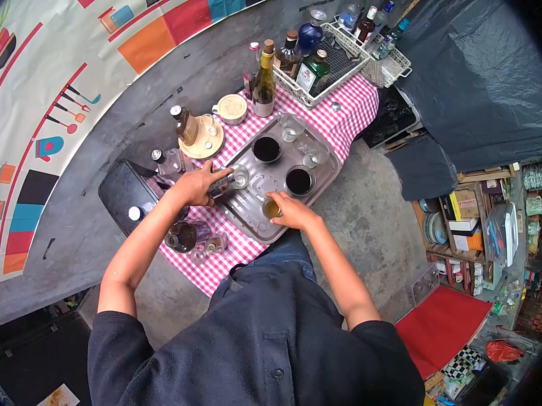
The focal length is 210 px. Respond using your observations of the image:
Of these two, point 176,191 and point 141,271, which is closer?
point 141,271

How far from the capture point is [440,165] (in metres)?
1.02

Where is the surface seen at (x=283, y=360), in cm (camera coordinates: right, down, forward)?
(1.7, 17.5, 18.4)

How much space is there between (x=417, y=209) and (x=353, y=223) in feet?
2.19

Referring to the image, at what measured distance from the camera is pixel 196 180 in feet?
1.48

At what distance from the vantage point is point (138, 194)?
0.43m

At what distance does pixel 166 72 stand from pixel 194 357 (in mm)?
573

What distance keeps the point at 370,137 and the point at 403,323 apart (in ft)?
5.17

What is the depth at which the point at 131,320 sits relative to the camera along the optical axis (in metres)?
0.22

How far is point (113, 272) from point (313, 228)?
43.9 centimetres

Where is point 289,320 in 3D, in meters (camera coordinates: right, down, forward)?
(0.028, 0.165, 0.259)

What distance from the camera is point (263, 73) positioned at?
1.617 ft

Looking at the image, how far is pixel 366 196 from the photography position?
1.46 meters

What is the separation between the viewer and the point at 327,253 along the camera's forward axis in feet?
1.47

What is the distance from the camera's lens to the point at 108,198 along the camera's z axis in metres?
0.42

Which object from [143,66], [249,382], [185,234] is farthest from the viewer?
[185,234]

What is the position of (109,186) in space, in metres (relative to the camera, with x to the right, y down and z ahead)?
(-0.418, -0.045, 0.424)

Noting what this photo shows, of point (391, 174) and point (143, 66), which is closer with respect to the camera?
point (143, 66)

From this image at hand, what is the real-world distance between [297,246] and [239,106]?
52.4 centimetres

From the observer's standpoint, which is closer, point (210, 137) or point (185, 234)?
point (185, 234)

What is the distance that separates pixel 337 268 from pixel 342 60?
82.4cm

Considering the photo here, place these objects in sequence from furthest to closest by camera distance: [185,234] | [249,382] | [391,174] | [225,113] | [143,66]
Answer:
[391,174] > [225,113] > [185,234] > [143,66] > [249,382]

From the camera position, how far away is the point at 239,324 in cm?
26.7
